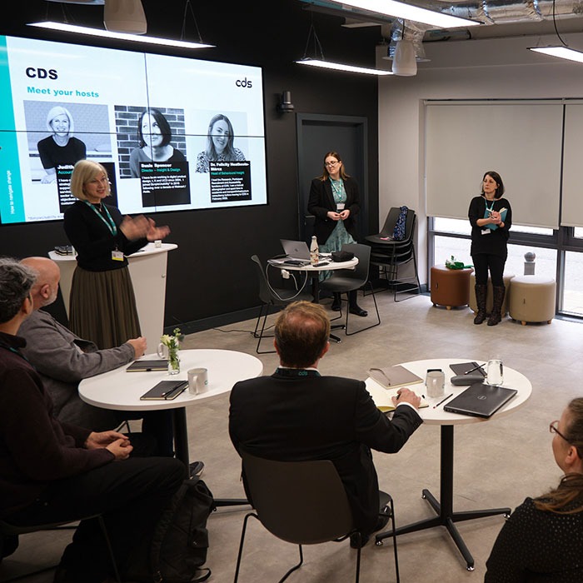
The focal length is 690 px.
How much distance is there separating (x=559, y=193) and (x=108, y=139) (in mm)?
4557

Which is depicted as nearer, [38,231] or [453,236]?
[38,231]

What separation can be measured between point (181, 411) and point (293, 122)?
496 cm

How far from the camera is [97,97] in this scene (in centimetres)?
600

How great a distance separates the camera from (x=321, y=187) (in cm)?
747

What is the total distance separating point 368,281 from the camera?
850 centimetres

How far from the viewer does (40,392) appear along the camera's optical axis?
8.23ft

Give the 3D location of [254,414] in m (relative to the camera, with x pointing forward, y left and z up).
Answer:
(2.35, 0.13, -0.42)

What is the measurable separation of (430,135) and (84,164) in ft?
16.5

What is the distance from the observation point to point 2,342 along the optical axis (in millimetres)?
2514

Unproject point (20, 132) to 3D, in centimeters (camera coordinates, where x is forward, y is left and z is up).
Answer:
(550, 215, 126)

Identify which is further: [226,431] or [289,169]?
[289,169]

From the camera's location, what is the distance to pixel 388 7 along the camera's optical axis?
3545mm

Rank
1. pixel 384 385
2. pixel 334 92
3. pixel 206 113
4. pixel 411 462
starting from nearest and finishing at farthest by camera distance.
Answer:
pixel 384 385 → pixel 411 462 → pixel 206 113 → pixel 334 92

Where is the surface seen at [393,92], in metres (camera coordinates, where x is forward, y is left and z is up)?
(8.57, -1.26, 2.45)

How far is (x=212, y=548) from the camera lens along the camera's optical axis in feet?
10.6

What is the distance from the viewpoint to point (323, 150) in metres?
8.24

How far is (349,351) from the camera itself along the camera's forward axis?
6262mm

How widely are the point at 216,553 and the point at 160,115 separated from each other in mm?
4473

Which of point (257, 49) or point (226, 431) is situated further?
point (257, 49)

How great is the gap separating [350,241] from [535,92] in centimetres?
249

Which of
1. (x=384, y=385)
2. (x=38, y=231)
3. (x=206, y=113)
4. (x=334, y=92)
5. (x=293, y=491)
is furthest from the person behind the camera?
(x=334, y=92)

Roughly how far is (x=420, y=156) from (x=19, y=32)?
4.78 metres
